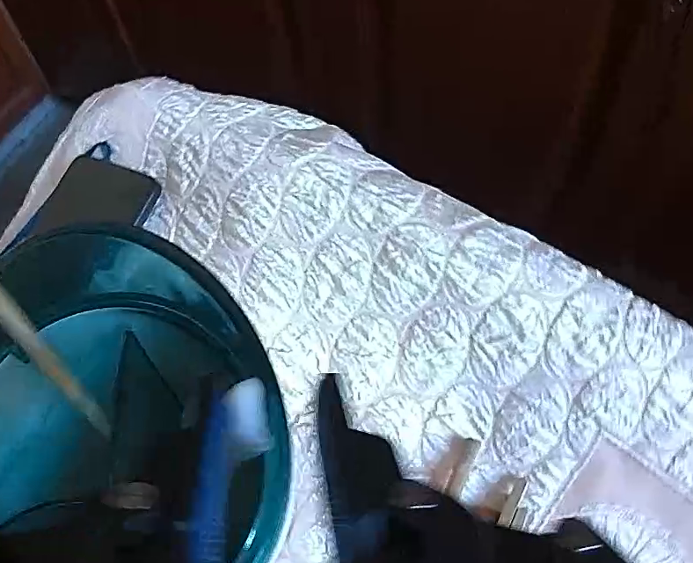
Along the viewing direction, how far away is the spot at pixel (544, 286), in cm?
22.2 centimetres
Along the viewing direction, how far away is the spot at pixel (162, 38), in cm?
76.5 centimetres
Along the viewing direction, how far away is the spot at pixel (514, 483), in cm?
22.4 centimetres
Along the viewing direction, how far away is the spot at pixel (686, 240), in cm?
59.3 centimetres
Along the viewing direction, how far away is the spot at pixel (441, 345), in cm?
23.8 centimetres
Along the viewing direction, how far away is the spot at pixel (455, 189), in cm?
76.4 centimetres
